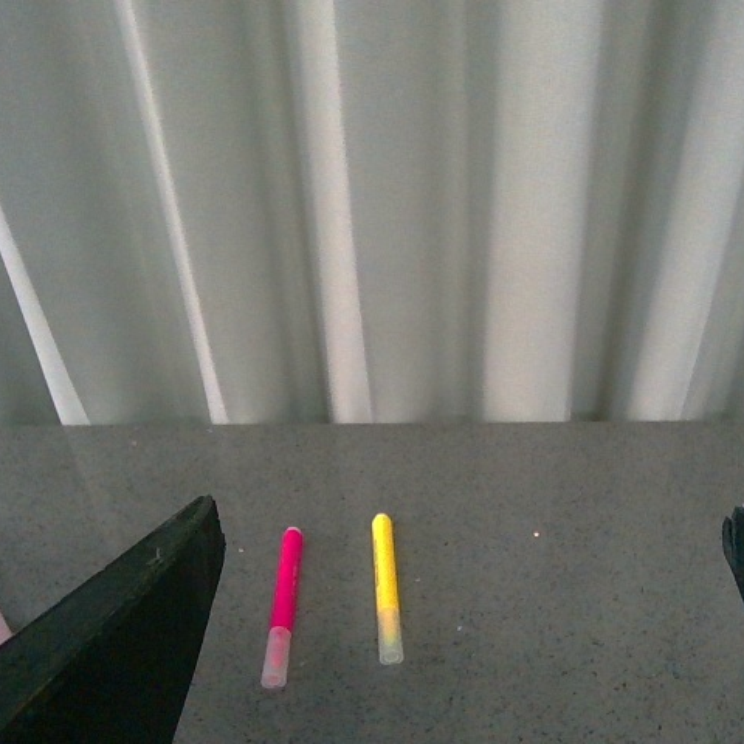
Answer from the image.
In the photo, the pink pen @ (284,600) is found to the left of the gripper.
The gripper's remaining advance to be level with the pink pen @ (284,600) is 22 centimeters.
